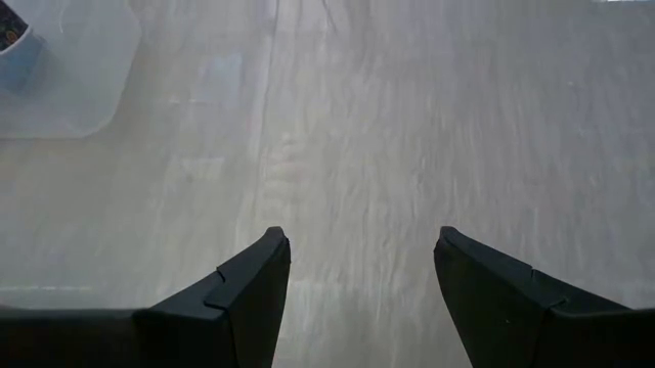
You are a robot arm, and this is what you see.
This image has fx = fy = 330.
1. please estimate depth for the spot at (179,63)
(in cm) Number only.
27.1
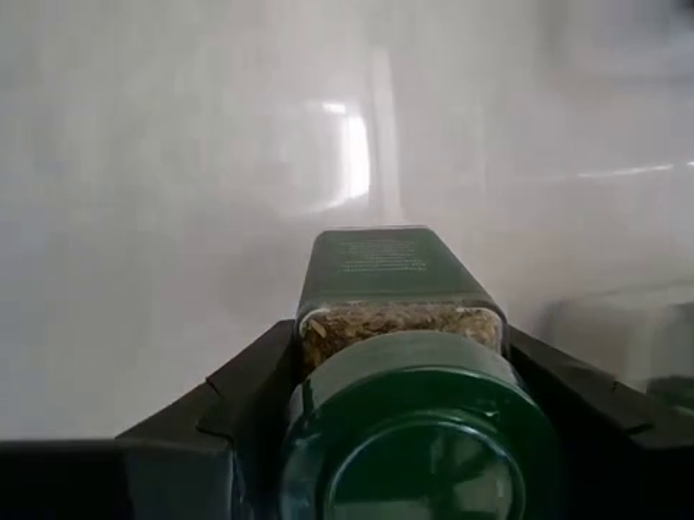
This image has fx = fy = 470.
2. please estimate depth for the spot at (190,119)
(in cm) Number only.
24.8
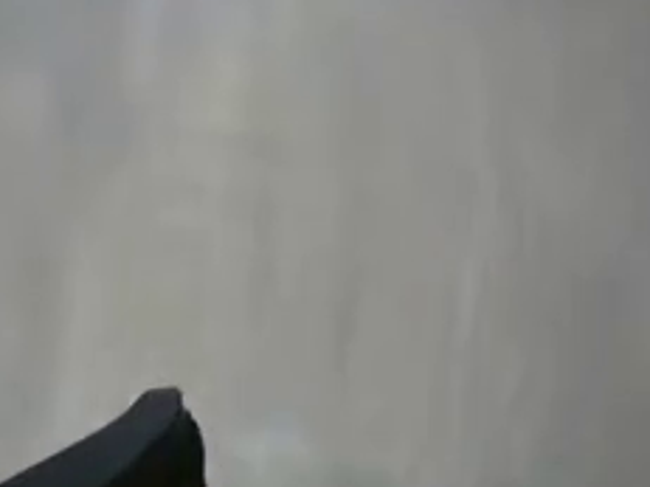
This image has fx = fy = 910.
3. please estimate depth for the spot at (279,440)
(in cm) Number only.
19.7
